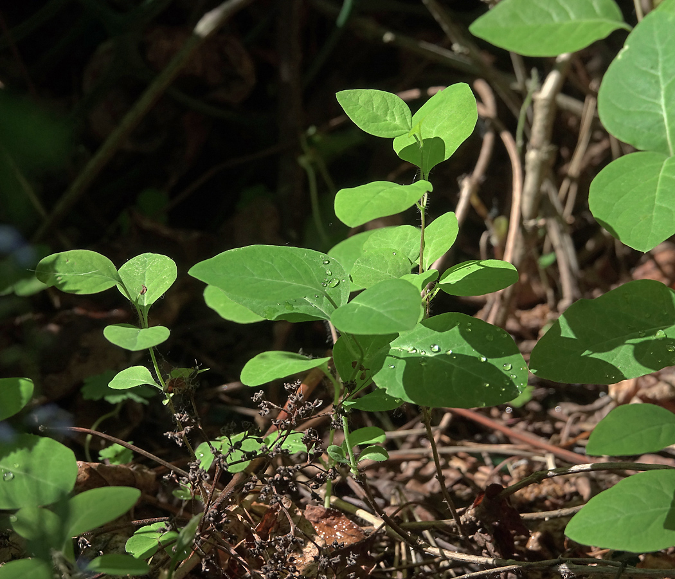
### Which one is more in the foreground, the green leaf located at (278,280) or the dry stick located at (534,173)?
the green leaf

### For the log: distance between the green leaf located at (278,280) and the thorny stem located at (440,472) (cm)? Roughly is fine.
~8 cm

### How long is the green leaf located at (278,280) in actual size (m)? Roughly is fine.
~0.04 m

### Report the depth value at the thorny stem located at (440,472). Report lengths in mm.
~242 mm

